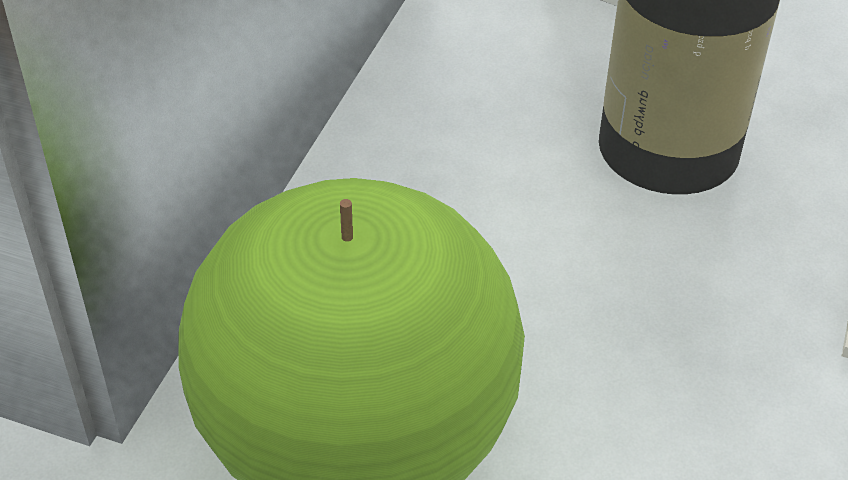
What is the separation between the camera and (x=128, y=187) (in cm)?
29.6

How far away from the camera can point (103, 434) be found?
0.329 meters

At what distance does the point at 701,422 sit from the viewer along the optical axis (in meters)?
0.335

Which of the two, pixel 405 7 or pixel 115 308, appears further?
pixel 405 7

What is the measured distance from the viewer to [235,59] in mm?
334

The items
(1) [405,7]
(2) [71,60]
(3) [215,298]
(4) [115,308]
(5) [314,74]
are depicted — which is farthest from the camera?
(1) [405,7]

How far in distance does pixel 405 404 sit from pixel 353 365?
14mm

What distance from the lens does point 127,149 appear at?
0.955 ft

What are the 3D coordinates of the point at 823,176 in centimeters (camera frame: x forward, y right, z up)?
(40.0, 12.2, 1.9)

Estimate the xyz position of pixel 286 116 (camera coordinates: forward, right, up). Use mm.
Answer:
(379, -40, 36)

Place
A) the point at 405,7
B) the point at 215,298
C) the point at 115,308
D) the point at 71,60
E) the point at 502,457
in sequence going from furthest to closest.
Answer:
the point at 405,7
the point at 502,457
the point at 115,308
the point at 215,298
the point at 71,60

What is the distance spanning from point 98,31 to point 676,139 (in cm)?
17.9

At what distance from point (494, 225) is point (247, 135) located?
0.078 metres

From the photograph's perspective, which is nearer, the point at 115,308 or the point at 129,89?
the point at 129,89

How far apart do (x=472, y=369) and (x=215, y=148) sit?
102 millimetres

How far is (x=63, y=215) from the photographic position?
0.272 m

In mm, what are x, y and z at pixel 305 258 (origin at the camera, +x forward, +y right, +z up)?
(275, -25, -4)

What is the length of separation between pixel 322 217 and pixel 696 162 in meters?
0.145

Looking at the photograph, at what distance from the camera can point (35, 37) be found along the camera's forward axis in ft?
0.802

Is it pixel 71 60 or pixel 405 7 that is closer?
pixel 71 60

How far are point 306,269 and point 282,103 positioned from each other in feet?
0.365

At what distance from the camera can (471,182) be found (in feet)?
1.300

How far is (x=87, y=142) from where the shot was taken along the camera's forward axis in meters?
0.273
